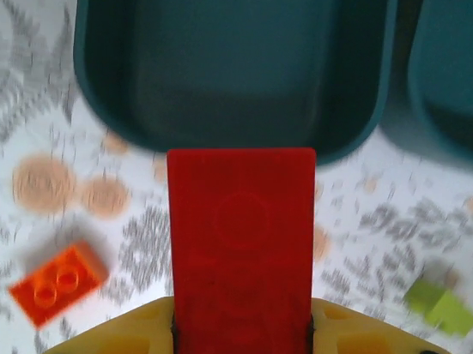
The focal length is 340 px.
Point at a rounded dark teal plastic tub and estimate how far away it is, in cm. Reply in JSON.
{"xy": [195, 67], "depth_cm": 23.0}
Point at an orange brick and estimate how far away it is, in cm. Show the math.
Location: (75, 273)
Edge pixels: (46, 263), (73, 303)
Span in pixels = sqrt((73 - 46)^2 + (303 - 263)^2) = 48 px
Real span ≈ 2.9 cm
Distance = focal length * real span / span in pixels = 340 * 2.9 / 48 = 20.5 cm
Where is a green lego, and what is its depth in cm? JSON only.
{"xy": [443, 311], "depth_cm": 22.4}
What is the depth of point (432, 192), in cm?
25.6
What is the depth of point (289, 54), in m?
0.237
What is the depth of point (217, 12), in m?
0.232
